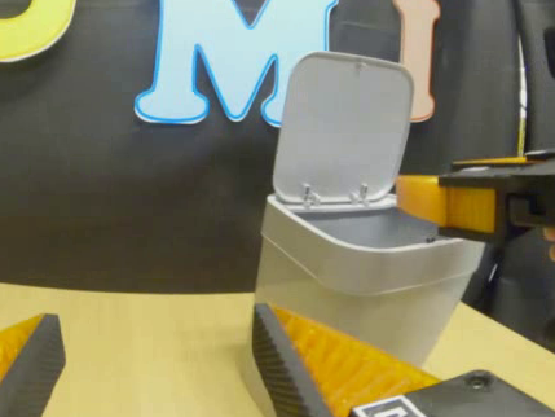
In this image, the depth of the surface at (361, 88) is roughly 56.3 cm.
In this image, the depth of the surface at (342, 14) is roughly 82.0 cm.
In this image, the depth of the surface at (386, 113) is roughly 59.5 cm.
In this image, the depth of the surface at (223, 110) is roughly 76.5 cm.
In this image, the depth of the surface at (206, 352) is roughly 64.3 cm.
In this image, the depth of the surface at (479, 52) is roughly 104.3 cm.
